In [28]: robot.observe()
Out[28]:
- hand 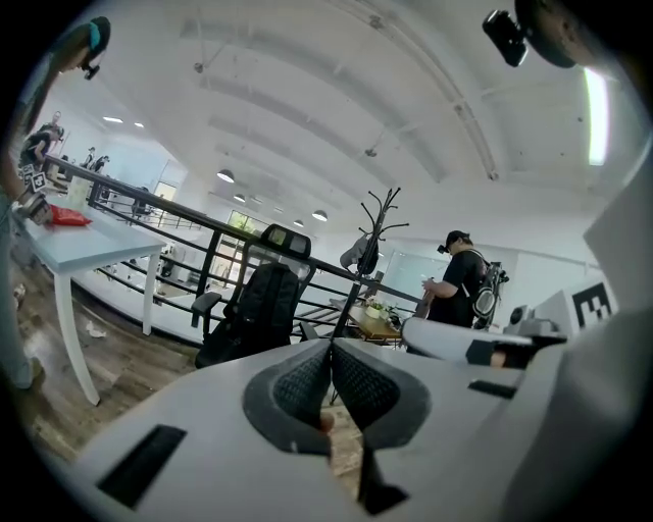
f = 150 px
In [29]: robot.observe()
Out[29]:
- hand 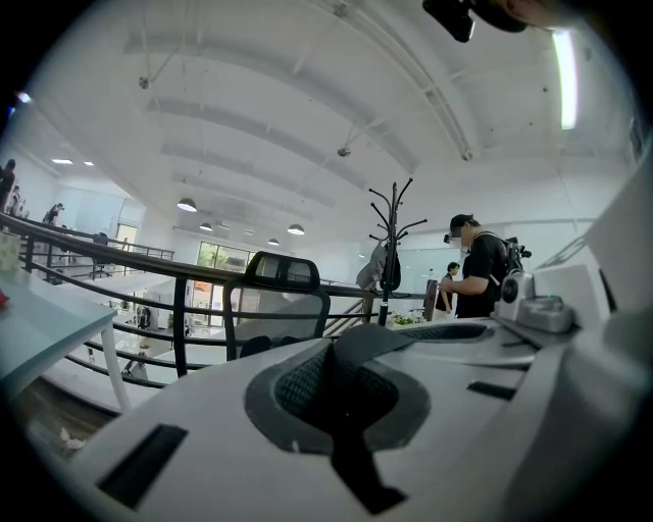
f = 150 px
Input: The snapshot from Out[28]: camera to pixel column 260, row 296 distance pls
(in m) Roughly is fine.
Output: 0.72 metres
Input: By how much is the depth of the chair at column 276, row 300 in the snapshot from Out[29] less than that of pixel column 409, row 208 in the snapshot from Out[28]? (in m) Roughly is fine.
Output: 2.93 metres
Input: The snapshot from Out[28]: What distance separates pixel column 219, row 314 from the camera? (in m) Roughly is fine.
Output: 1.19 metres
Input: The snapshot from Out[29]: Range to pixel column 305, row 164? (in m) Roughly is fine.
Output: 3.23 metres
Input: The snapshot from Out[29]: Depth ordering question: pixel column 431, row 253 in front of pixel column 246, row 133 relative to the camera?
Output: No
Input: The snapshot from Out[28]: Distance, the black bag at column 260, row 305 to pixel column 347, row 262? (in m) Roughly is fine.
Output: 0.65 metres
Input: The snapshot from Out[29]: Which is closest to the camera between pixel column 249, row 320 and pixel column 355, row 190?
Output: Pixel column 249, row 320
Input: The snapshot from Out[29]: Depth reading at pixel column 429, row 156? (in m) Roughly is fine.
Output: 2.26 metres
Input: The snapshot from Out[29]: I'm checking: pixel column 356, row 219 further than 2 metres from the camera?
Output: Yes
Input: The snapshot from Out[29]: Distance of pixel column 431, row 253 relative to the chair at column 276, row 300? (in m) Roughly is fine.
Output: 4.44 metres
